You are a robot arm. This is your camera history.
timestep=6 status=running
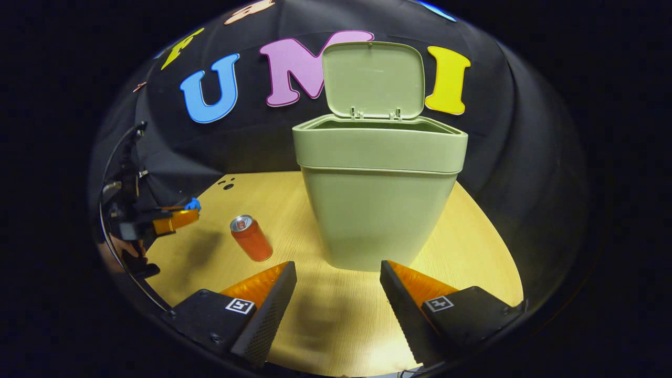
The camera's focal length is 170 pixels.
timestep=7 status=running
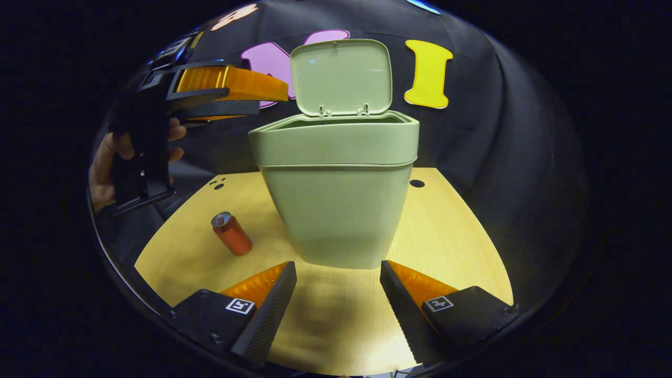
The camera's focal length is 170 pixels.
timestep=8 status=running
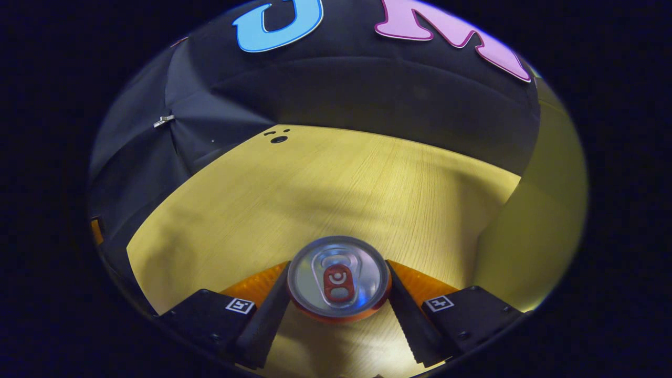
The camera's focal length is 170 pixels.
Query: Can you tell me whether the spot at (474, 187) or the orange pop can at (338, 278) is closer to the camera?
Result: orange pop can at (338, 278)
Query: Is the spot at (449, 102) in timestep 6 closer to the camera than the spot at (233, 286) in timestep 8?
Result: No.
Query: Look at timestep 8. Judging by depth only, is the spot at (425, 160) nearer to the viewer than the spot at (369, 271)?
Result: No.
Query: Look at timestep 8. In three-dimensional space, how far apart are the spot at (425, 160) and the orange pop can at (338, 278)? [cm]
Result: 38
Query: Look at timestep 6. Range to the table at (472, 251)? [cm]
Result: 28
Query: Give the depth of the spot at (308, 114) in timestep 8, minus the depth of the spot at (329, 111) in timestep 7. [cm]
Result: 19
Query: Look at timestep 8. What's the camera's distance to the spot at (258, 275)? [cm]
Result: 11
